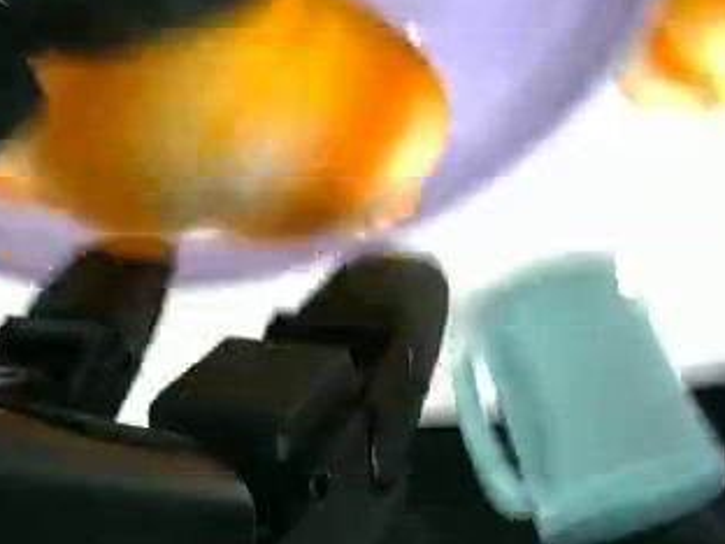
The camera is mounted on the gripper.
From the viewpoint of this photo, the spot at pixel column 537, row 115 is 25.4 cm away.
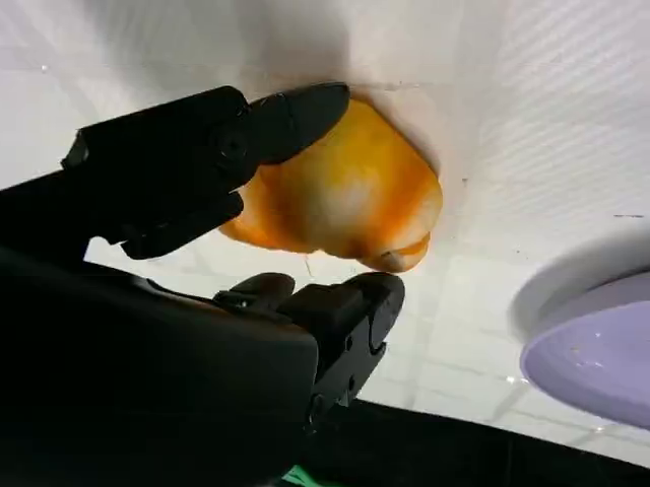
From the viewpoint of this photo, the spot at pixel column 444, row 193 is 17.4 cm away.
